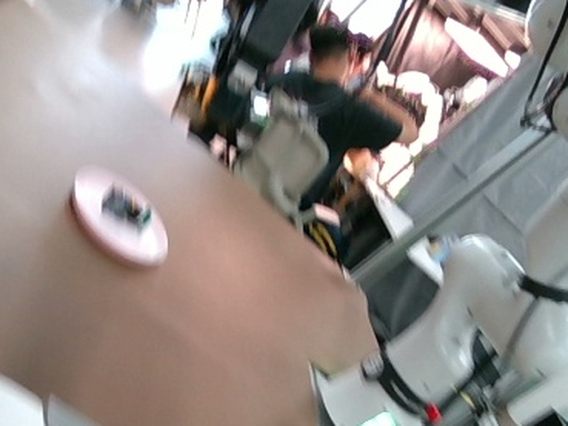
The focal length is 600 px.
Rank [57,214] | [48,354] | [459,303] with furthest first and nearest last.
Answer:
[459,303] → [57,214] → [48,354]

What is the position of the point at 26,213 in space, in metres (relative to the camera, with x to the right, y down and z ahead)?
(-0.349, 0.000, 0.776)

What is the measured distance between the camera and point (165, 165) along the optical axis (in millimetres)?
1275

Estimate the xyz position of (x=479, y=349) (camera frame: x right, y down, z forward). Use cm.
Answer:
(31.0, 22.0, 99.3)

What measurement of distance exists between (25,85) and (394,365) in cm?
80.7

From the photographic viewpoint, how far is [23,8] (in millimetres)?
1281

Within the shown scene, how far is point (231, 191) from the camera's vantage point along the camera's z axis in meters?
1.482

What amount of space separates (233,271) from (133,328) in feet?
1.290

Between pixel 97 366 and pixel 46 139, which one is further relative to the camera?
pixel 46 139

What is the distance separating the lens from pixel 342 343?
4.374 feet

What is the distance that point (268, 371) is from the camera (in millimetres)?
990

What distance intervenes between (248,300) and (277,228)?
0.468m

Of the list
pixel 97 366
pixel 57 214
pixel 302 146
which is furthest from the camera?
pixel 302 146

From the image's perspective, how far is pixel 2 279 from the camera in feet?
2.144

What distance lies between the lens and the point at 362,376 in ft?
3.450

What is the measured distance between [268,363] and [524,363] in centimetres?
38.8

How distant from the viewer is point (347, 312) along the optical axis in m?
1.506

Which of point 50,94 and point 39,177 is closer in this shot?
point 39,177

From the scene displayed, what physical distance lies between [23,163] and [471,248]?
2.396 feet

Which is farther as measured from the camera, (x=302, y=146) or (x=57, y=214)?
(x=302, y=146)

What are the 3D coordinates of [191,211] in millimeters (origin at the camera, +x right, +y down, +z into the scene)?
(-190, -3, 1209)

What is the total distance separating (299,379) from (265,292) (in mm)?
212

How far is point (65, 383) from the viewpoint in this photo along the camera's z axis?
2.034ft
